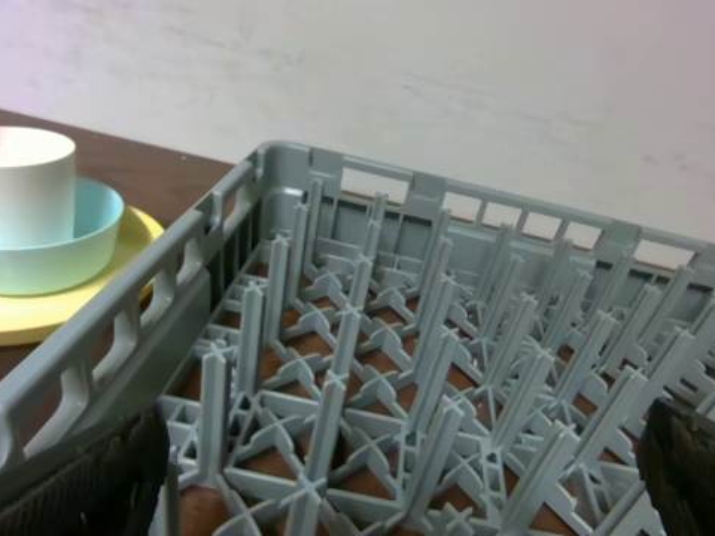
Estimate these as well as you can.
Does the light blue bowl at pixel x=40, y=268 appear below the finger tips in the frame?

No.

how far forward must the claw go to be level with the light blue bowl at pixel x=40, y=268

About 20.6 centimetres.

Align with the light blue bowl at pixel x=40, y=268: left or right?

I'm going with left.

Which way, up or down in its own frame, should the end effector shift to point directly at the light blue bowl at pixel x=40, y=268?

The gripper should go down.

